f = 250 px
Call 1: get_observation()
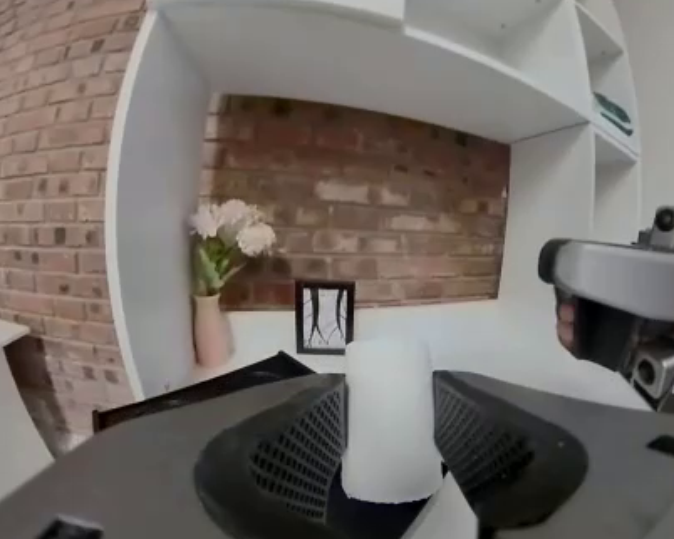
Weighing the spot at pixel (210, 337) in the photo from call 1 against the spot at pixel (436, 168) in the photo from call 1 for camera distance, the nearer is the spot at pixel (210, 337) in the photo from call 1.
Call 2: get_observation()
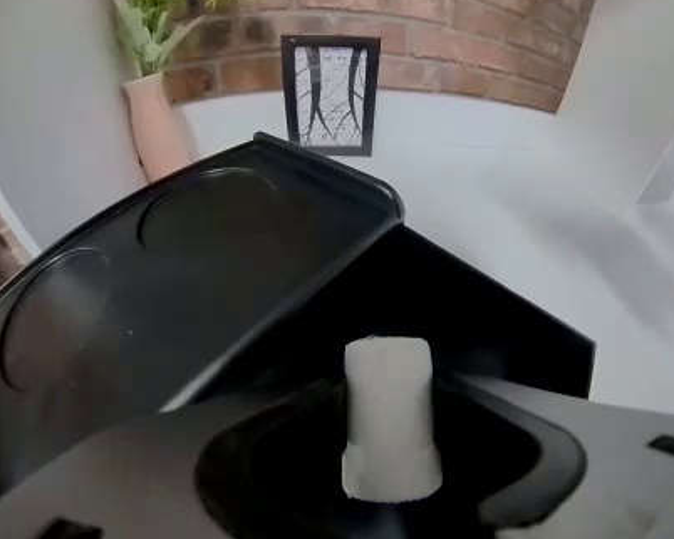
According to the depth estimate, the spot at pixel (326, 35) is 217 mm from the camera.
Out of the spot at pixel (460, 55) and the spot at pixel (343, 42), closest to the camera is the spot at pixel (343, 42).
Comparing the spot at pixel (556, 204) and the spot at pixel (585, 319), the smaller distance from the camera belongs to the spot at pixel (585, 319).
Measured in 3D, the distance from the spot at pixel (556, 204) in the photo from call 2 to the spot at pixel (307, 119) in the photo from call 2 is 361 mm.
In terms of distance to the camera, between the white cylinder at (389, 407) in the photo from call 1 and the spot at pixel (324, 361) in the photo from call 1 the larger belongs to the spot at pixel (324, 361) in the photo from call 1.
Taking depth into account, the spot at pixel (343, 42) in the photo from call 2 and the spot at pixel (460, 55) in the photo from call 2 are 255 mm apart.
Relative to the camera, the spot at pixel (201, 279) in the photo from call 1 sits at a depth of 439 mm.
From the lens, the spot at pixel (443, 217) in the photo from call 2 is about 260 mm away.
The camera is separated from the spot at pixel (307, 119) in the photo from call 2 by 293 mm.
